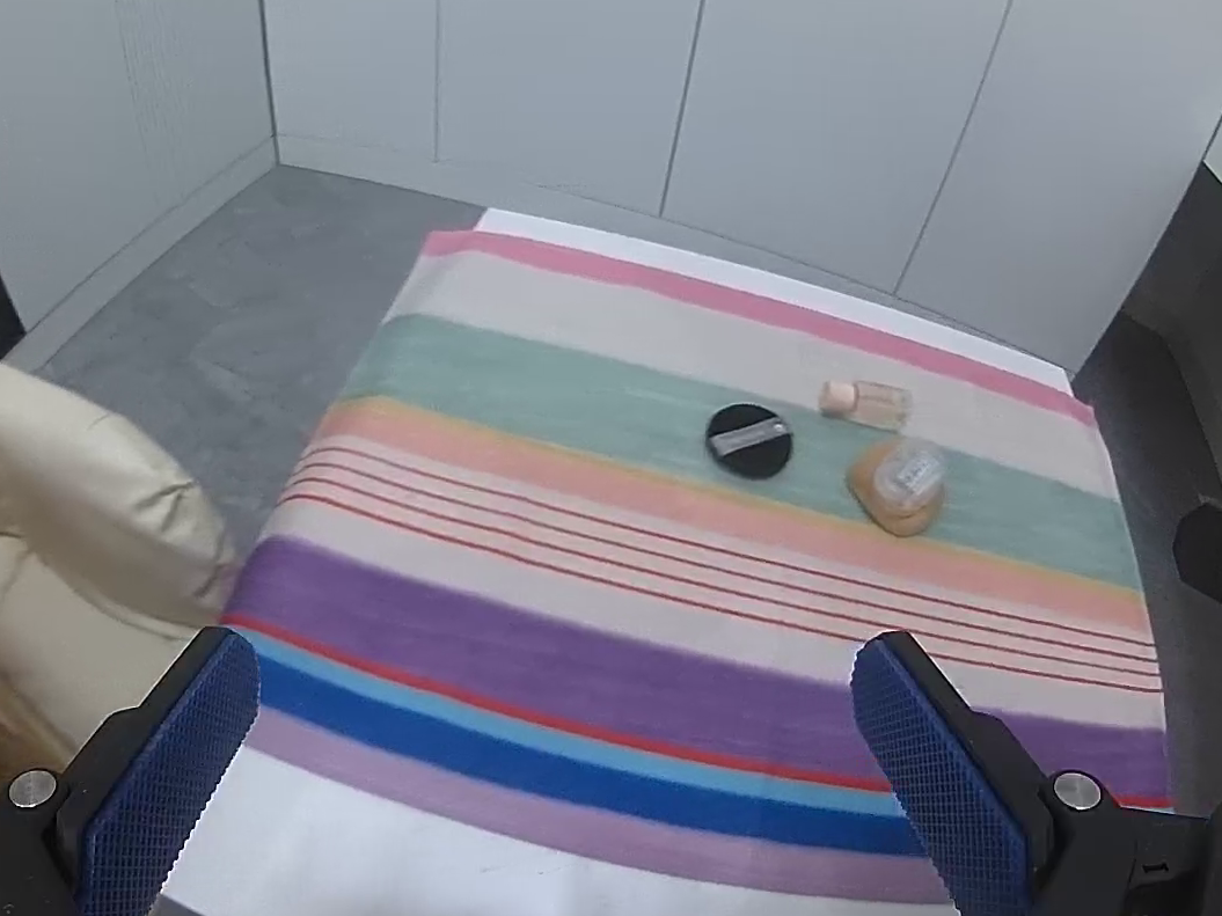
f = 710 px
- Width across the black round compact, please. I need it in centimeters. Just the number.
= 5.5
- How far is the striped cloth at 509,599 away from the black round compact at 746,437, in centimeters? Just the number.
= 17.3
